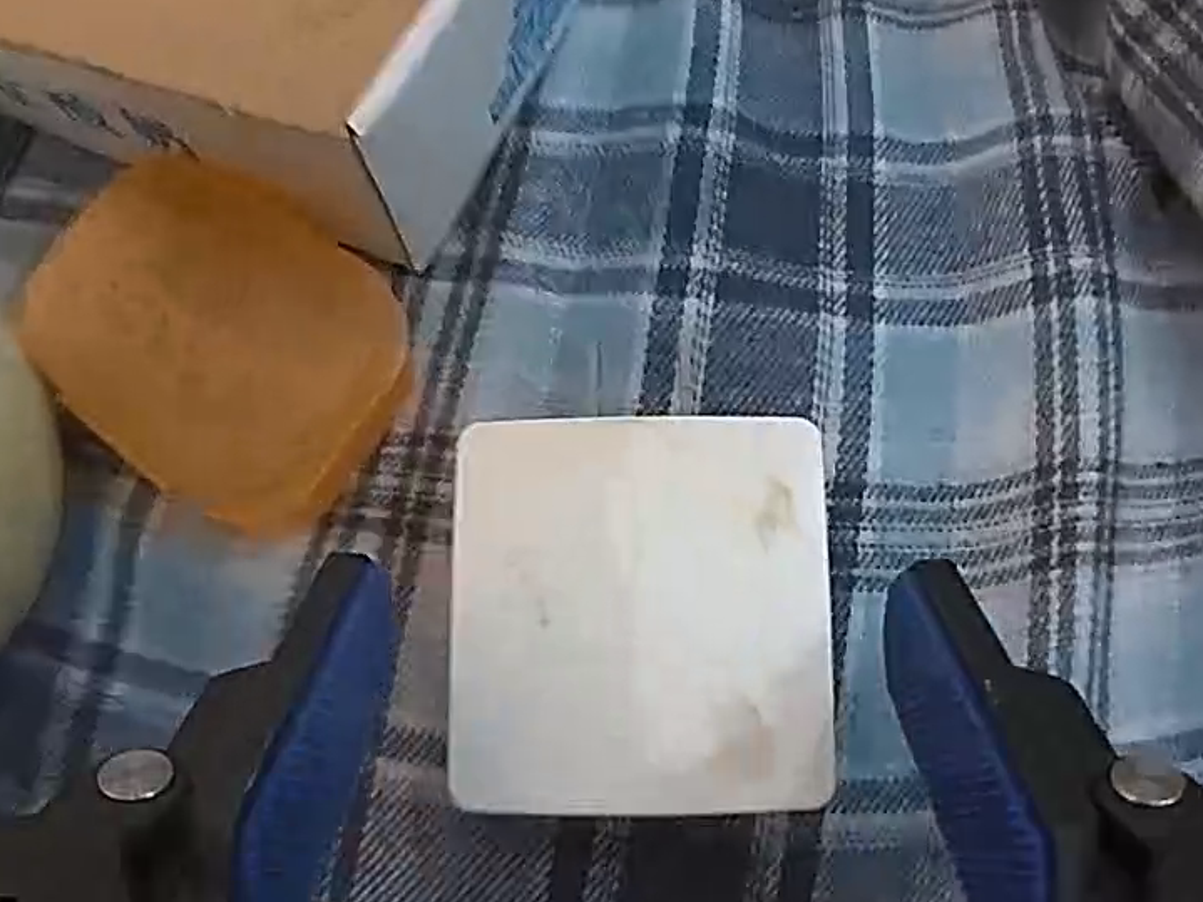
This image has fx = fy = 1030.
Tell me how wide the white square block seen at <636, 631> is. Around 44 mm across.
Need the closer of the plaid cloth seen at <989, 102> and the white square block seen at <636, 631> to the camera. It looks like the white square block is nearer.
